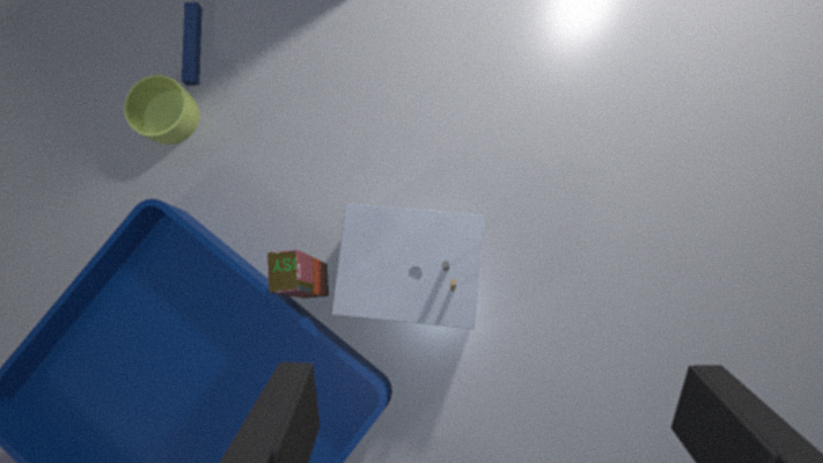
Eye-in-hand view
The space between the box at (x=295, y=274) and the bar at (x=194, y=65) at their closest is 20.4 centimeters.
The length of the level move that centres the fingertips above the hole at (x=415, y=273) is 6.7 centimeters.
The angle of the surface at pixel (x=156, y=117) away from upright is 90°.
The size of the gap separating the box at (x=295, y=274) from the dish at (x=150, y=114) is 16.5 centimeters.
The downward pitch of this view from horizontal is 77°.
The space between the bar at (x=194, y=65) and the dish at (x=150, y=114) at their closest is 0.5 centimeters.
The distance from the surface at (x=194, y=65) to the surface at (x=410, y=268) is 28.8 centimeters.
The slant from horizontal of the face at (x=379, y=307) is 0°.
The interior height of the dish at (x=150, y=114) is 2.1 centimeters.
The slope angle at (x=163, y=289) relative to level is 0°.
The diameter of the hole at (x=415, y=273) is 1.1 centimeters.
